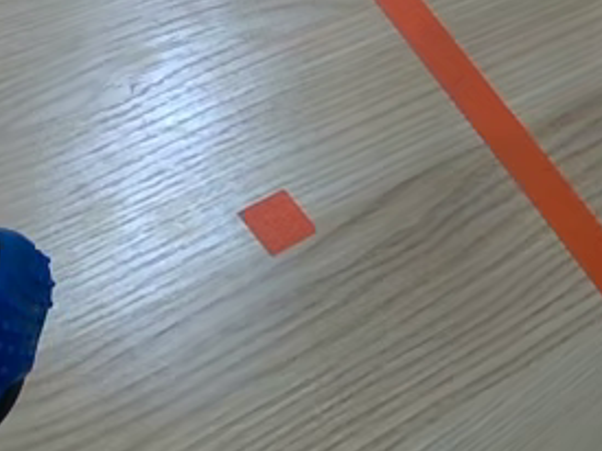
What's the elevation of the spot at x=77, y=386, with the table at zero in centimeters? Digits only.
0.0
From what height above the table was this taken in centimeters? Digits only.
26.2
